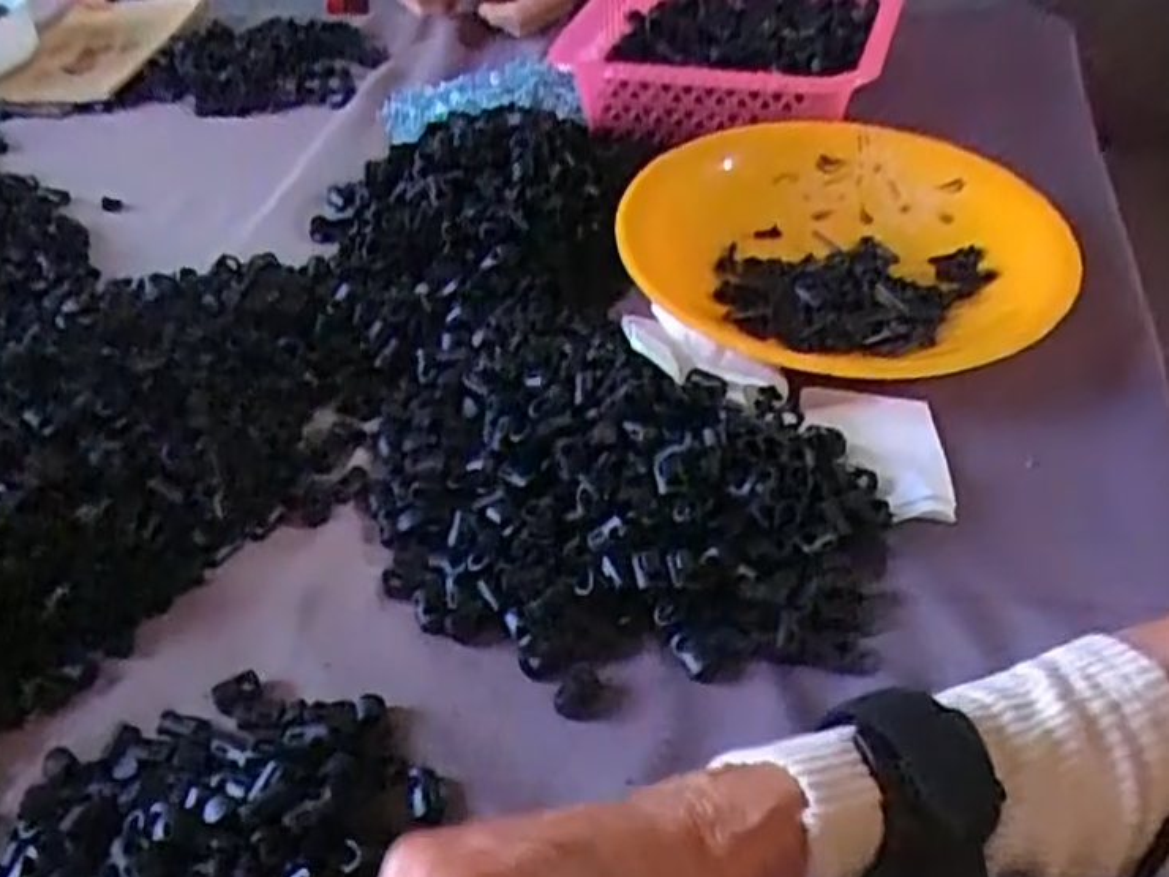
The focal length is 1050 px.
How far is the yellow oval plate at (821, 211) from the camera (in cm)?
60.3
